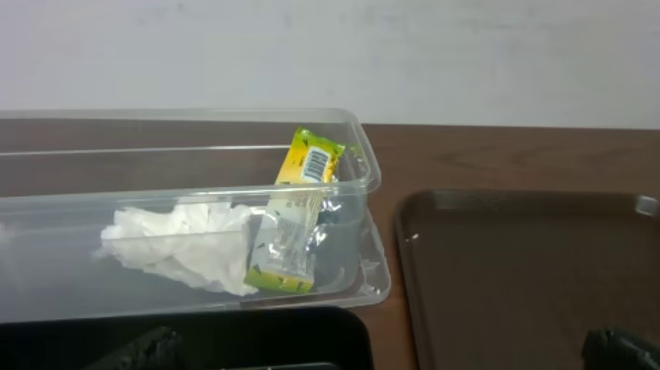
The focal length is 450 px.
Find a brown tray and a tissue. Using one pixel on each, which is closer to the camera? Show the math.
Brown tray: pixel (536, 266), depth: about 37.7 cm
Tissue: pixel (183, 245), depth: about 32.7 cm
Compare the depths: 32.7 < 37.7
Closer: tissue
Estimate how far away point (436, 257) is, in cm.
37.7
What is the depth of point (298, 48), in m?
0.55
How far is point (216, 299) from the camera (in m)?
0.31
